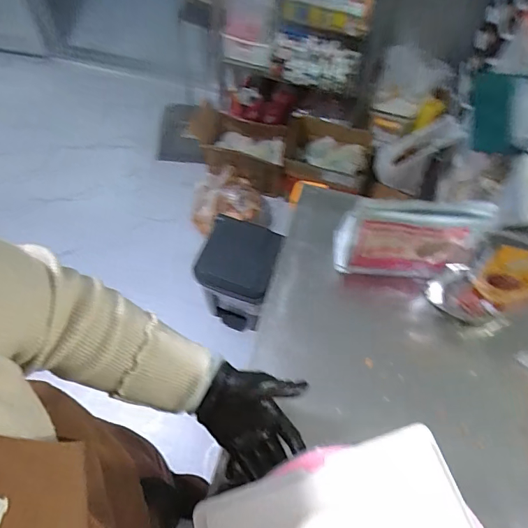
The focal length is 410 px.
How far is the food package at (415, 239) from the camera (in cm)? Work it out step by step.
Opposite edges: (333, 237), (478, 241)
Actual span ≈ 22.9 cm
Apparent span = √((478 − 333)² + (241 − 237)²) = 145 px
Distance = focal length × actual span / apparent span = 410 × 22.9 / 145 = 64.8 cm
